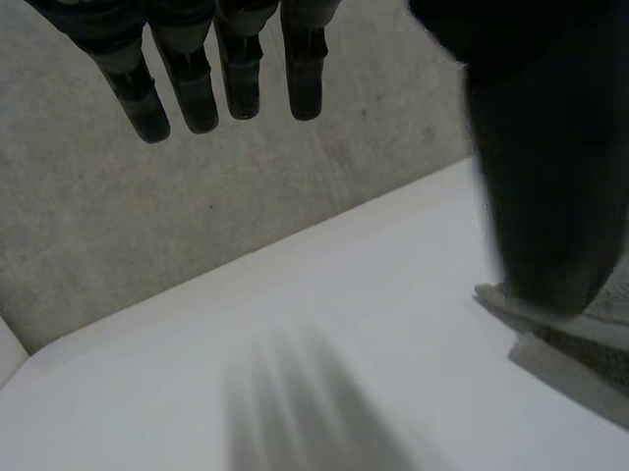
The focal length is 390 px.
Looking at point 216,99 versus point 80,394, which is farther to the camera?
point 216,99

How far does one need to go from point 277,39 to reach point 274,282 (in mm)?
391

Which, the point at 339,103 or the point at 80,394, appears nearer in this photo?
the point at 80,394

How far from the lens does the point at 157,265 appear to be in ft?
2.117

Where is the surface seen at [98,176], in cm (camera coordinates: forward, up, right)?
(59.3, 9.7, -33.5)

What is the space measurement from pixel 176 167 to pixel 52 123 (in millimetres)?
181

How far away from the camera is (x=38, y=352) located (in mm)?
596

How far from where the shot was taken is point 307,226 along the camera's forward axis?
2.283 ft

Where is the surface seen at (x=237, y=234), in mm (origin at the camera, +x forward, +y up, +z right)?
(669, 8, -135)

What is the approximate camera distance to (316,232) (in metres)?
0.658

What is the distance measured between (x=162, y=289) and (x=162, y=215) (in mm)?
127

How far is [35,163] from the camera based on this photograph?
0.567 metres

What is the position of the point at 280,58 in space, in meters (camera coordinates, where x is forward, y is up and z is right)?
(0.625, 0.294, -0.057)

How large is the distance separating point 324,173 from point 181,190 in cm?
24.6

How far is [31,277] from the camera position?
0.599 meters

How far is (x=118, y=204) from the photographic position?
60.9 centimetres

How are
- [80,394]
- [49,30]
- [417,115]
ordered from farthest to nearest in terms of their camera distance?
[417,115] → [49,30] → [80,394]

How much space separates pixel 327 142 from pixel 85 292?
1.559 ft

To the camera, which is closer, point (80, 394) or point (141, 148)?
point (80, 394)

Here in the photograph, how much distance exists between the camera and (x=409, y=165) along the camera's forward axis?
726 millimetres

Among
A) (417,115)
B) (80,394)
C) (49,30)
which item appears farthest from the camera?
(417,115)

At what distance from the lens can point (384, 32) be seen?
2.167 feet

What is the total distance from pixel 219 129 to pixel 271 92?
0.343 feet
